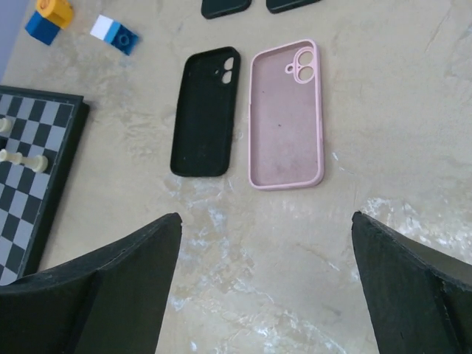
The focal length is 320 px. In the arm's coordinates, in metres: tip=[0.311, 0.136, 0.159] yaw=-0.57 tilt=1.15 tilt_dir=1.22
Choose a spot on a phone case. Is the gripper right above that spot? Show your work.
Phone case: at (285, 147)
Where the gripper would land: (341, 255)
Offset right in the image ≈ -0.048 m
Offset up in the image ≈ 0.106 m
Image right, in the arm's axes = (cos(yaw), sin(yaw)) = (cos(-0.57), sin(-0.57)) = (0.842, -0.540)
Image up, in the arm's axes = (-sin(yaw), cos(yaw)) = (0.540, 0.842)
Move = offset right * image right + offset up * image up = -0.048 * (0.842, -0.540) + 0.106 * (0.540, 0.842) = (0.017, 0.115) m
New position = tip + move = (0.311, 0.136) + (0.017, 0.115) = (0.328, 0.251) m
Distance to move = sqrt(0.017^2 + 0.115^2) = 0.116 m
Lined up (within 0.02 m)? 0.116 >= 0.02, so no
